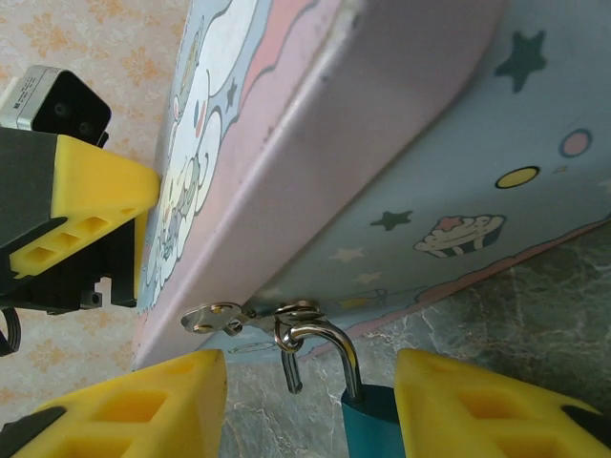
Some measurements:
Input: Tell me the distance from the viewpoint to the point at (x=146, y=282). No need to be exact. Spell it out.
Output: Six inches
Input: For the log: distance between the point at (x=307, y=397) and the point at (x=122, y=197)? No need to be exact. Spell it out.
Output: Five inches
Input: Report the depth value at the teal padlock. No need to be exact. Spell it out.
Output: Four inches
